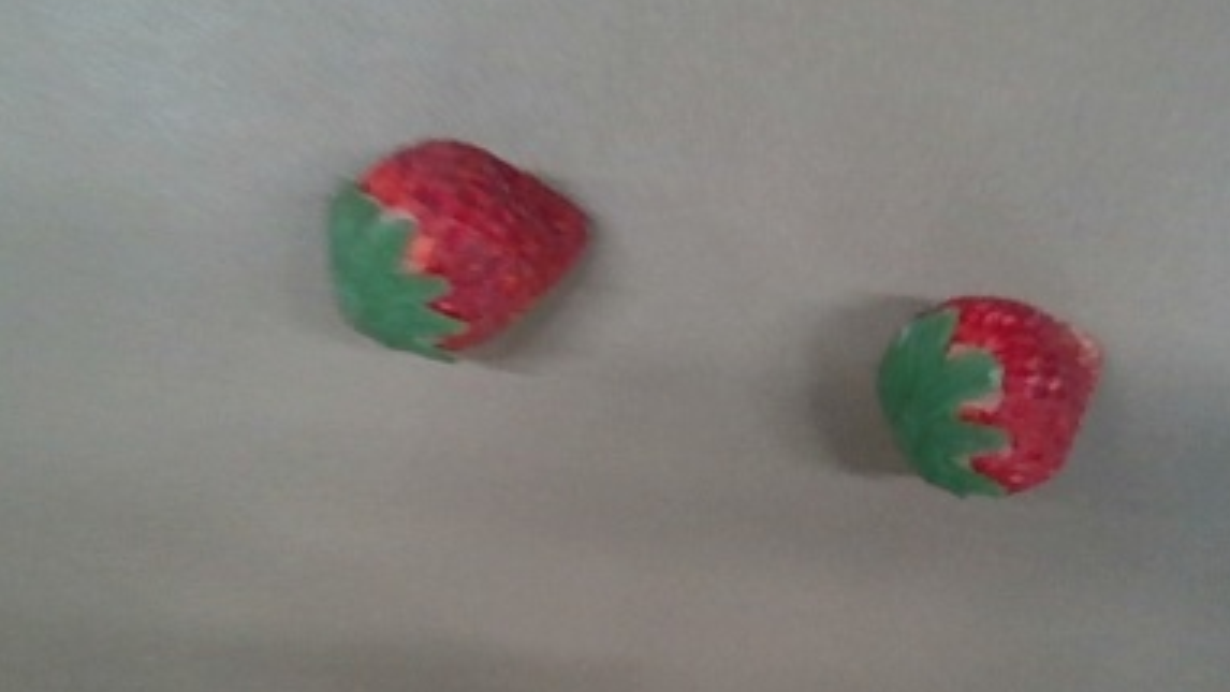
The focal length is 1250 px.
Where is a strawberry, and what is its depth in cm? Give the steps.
Location: (452, 239)
Opposite edges: (356, 327), (515, 168)
Apparent size = sqrt((515 - 356)^2 + (327 - 168)^2) = 225 px
Physical size: about 3.2 cm
Depth = focal length * physical size / apparent size = 1250 * 3.2 / 225 = 17.8 cm
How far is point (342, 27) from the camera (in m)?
0.20
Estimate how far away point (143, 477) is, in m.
0.21
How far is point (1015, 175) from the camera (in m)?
0.20
